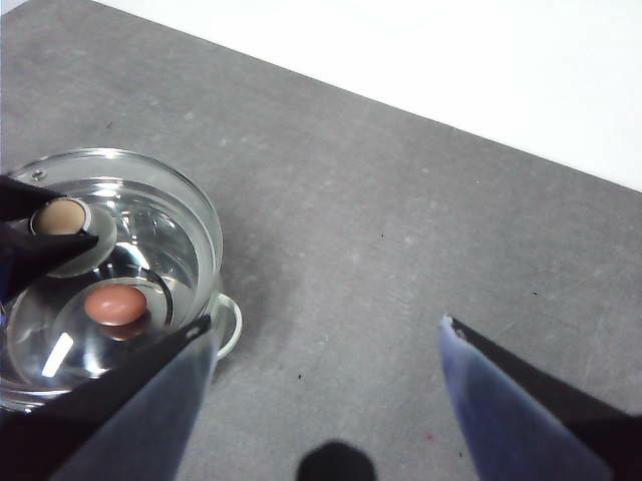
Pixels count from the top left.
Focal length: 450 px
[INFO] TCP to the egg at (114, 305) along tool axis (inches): 10.5
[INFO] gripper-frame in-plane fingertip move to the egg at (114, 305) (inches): left: 8.0; down: 5.7
